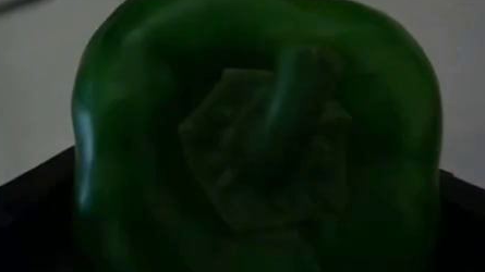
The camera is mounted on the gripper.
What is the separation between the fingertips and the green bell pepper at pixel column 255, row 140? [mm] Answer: 53
